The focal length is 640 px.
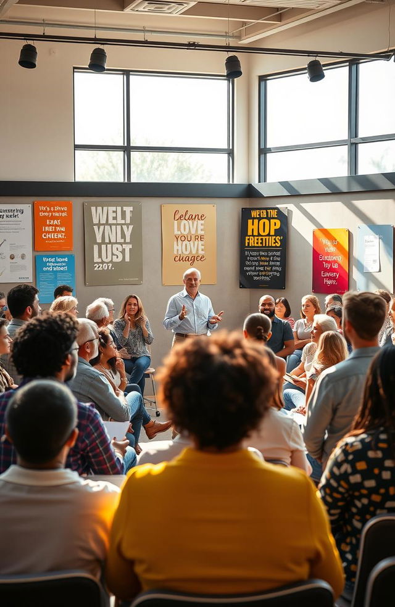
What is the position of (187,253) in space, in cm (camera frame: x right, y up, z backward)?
(-13, 68, -864)

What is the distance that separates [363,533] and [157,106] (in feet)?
24.9

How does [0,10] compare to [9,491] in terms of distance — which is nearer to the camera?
[9,491]

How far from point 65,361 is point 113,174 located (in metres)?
6.37

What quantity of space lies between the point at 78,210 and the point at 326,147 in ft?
10.6

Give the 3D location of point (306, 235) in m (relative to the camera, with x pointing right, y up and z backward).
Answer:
(1.41, 0.88, -8.27)

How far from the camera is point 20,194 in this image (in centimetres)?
795

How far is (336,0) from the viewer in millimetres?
6766

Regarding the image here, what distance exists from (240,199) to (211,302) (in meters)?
1.50

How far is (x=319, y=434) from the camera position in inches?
109

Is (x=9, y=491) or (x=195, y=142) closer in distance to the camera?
(x=9, y=491)

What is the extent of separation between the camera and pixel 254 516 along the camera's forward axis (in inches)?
54.8

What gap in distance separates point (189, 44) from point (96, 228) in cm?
281

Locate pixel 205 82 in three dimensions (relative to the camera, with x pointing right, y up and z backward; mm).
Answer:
(113, 2995, -8680)

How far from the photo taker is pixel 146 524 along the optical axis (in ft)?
4.69

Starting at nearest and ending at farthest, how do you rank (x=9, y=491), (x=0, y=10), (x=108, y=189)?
(x=9, y=491), (x=0, y=10), (x=108, y=189)

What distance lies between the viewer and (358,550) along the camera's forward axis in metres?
1.89

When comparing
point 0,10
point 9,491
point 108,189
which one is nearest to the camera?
point 9,491

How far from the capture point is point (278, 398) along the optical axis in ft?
10.0

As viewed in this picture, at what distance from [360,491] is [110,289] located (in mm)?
6724

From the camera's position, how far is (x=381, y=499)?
1.82 m

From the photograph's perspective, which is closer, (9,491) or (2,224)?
(9,491)

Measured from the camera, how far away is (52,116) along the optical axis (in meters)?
8.01
